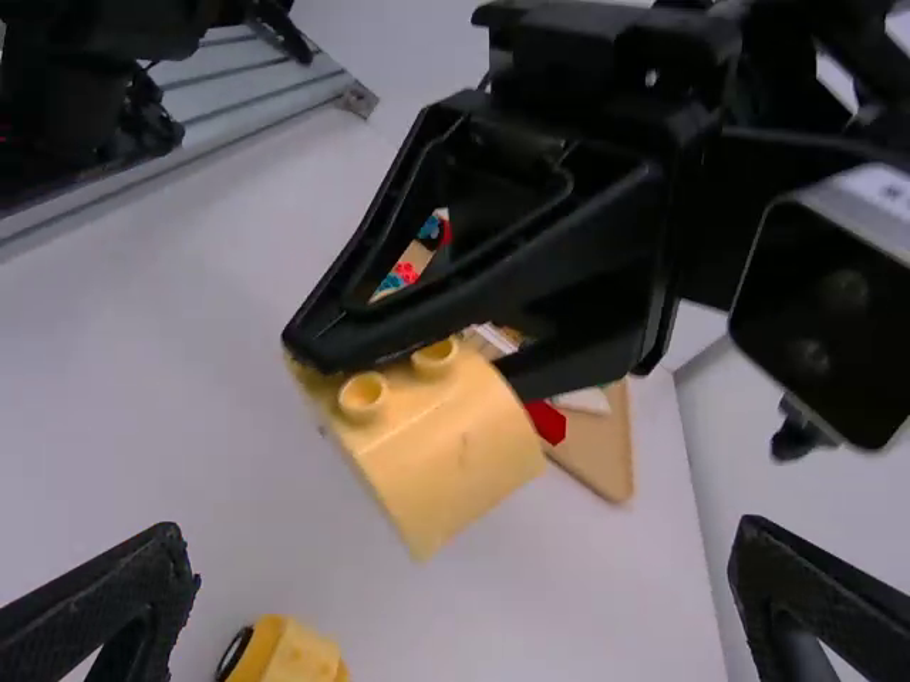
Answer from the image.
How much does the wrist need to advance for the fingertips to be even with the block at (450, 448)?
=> 1.2 centimetres.
